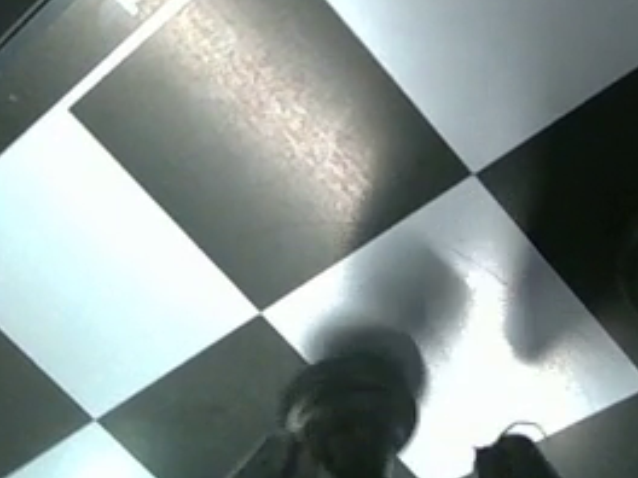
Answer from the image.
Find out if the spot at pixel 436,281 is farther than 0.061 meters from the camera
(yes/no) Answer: yes
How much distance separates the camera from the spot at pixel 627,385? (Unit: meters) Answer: 0.103 meters
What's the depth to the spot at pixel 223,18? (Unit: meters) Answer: 0.094 meters
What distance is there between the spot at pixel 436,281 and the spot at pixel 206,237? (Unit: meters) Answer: 0.026 meters
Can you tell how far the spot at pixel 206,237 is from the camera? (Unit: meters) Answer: 0.108 meters
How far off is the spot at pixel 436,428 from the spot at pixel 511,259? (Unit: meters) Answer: 0.025 meters
